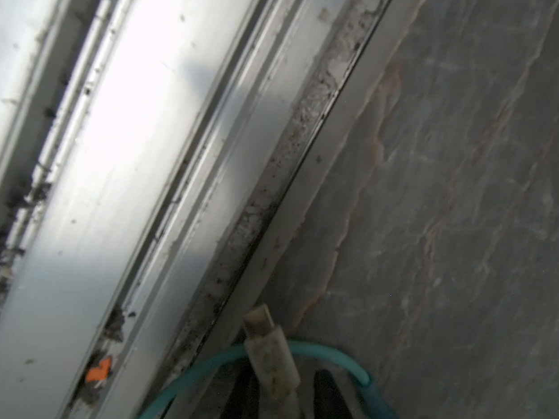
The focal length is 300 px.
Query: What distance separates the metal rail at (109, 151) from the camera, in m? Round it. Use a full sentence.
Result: The metal rail at (109, 151) sits 0.07 metres from the camera.
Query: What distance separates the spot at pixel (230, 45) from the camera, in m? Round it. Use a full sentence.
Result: The spot at pixel (230, 45) sits 0.07 metres from the camera.
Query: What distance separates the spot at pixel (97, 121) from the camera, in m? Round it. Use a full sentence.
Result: The spot at pixel (97, 121) sits 0.07 metres from the camera.
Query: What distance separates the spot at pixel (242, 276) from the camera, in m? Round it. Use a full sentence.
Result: The spot at pixel (242, 276) sits 0.09 metres from the camera.
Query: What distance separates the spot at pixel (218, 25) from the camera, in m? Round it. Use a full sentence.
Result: The spot at pixel (218, 25) sits 0.07 metres from the camera.
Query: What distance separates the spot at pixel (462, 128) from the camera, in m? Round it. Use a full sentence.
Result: The spot at pixel (462, 128) sits 0.09 metres from the camera.
